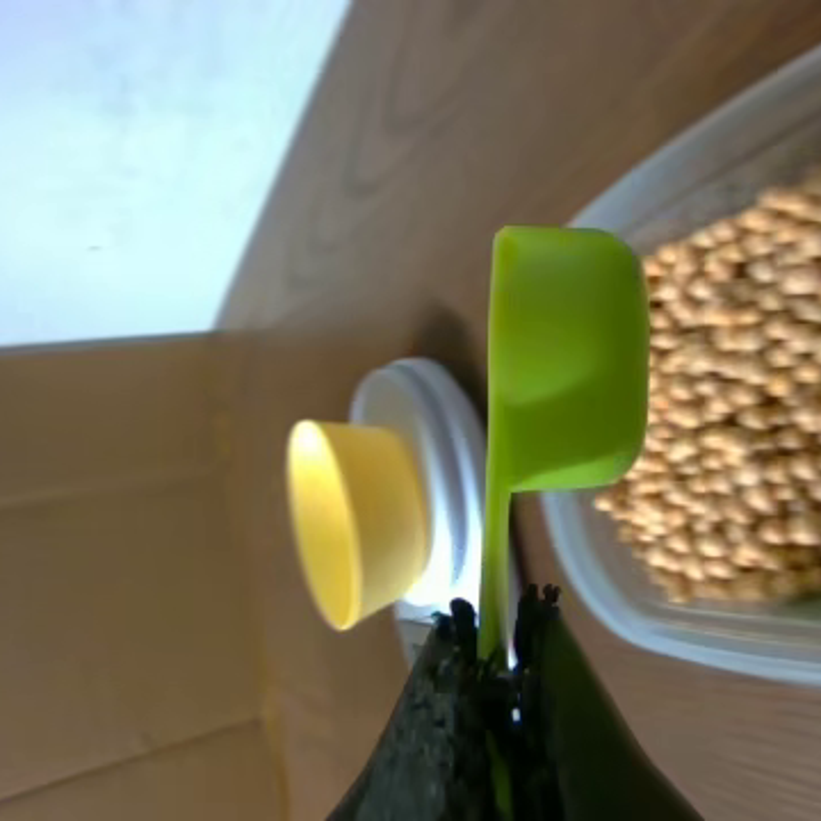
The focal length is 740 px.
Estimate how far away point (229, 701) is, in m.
1.082
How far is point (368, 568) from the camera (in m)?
0.371
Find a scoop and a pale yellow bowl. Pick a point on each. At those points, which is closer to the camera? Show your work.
Scoop: pixel (568, 295), depth ≈ 10.8 cm
Pale yellow bowl: pixel (356, 500), depth ≈ 36.9 cm
Depths: 10.8 < 36.9
Closer: scoop
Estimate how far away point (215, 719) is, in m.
1.069
